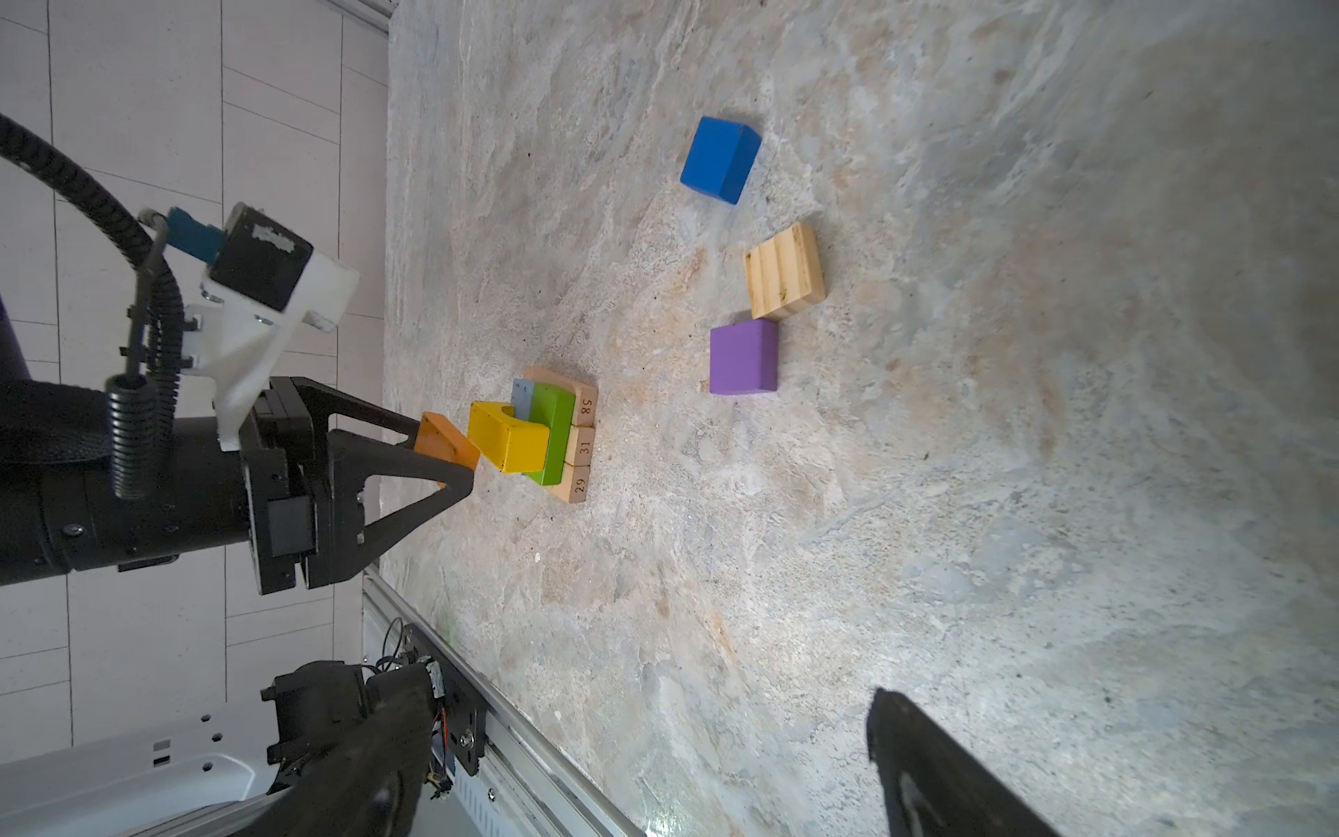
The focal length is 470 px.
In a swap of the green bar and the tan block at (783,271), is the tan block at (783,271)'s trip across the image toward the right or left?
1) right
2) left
2
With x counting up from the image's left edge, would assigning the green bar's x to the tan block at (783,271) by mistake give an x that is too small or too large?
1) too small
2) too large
1
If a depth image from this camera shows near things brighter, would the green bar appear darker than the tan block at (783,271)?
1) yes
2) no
1
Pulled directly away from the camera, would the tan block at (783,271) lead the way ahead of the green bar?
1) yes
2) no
2
